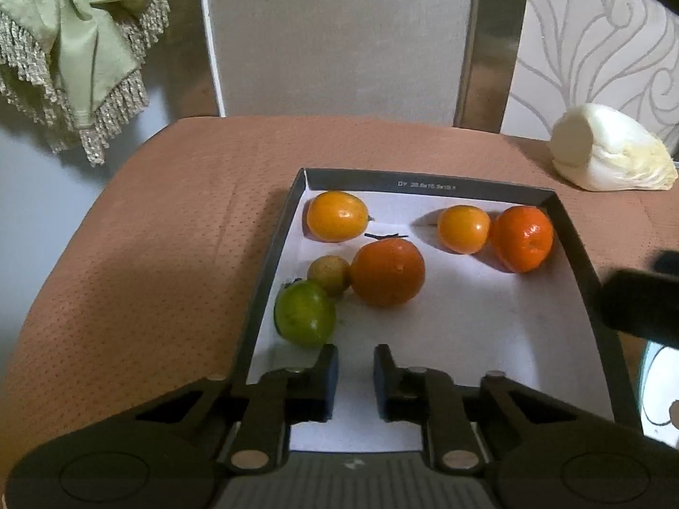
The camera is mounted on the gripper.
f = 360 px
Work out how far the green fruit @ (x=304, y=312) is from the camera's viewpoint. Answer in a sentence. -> The distance from the camera to the green fruit @ (x=304, y=312) is 17.0 centimetres.
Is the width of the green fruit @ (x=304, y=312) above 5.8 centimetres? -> no
